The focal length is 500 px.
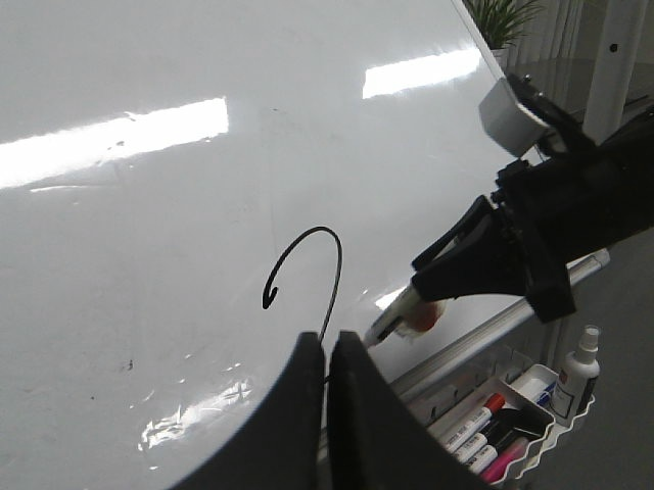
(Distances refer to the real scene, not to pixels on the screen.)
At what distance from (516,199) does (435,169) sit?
0.685 ft

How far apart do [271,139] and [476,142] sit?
9.95 inches

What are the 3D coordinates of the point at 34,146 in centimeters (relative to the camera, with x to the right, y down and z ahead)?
(-18.5, -4.9, 32.1)

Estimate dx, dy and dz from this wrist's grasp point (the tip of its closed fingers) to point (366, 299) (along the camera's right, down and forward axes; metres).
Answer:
(0.032, 0.027, 0.289)

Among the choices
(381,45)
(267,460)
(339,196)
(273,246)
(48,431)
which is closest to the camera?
(267,460)

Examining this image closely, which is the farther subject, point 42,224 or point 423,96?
point 423,96

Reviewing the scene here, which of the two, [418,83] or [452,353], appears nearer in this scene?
[452,353]

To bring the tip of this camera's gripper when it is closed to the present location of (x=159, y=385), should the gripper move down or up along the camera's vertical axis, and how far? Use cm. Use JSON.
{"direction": "down", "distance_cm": 6.4}

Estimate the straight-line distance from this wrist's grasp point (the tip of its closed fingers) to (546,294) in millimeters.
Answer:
184

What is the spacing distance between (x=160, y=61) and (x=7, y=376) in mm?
242

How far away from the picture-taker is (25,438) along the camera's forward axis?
0.267 meters

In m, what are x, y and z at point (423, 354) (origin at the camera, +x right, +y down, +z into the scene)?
(0.080, 0.108, 0.420)

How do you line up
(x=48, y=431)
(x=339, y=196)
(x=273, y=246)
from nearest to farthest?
(x=48, y=431), (x=273, y=246), (x=339, y=196)

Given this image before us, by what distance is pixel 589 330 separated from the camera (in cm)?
59.0

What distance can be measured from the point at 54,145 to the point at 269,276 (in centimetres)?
16.5

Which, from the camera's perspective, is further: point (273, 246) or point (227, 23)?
point (227, 23)

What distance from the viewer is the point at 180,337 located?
32.3cm

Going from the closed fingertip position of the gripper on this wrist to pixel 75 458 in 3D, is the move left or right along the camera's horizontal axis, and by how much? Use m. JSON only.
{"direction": "left", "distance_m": 0.136}

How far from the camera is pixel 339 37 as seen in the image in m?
0.508

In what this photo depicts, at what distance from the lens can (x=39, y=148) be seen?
1.056 ft

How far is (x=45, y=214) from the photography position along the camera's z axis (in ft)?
1.015

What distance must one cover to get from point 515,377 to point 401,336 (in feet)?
1.164

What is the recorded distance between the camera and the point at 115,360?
300 mm

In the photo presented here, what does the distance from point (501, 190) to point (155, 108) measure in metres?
0.250

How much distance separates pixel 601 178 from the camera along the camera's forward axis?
27.8cm

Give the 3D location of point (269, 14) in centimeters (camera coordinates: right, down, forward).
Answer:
(-5.4, -19.5, 47.0)

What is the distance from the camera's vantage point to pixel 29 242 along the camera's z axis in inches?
11.79
